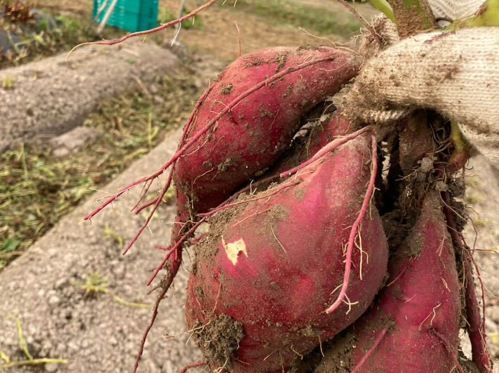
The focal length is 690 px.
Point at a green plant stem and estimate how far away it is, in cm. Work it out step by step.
Position in the image: (458, 138)
Opposite edges: (451, 121), (464, 150)
Size in the image = √((464 − 451)² + (150 − 121)²) = 32 px
Actual size ≈ 2.1 cm
Depth = focal length × actual size ÷ size in the image = 690 × 2.1 ÷ 32 = 45.3 cm
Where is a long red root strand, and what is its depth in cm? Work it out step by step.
Position in the image: (195, 137)
Opposite edges: (86, 219), (331, 56)
Size in the image = √((331 − 86)² + (219 − 56)²) = 294 px
Actual size ≈ 20.4 cm
Depth = focal length × actual size ÷ size in the image = 690 × 20.4 ÷ 294 = 47.9 cm
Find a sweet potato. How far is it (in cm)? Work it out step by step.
Position in the image: (254, 118)
Opposite edges: (179, 205), (326, 47)
Size in the image = √((326 − 179)² + (205 − 47)²) = 216 px
Actual size ≈ 15.4 cm
Depth = focal length × actual size ÷ size in the image = 690 × 15.4 ÷ 216 = 49.2 cm
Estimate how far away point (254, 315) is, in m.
0.441
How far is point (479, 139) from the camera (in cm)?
41.7
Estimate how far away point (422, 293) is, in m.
0.442
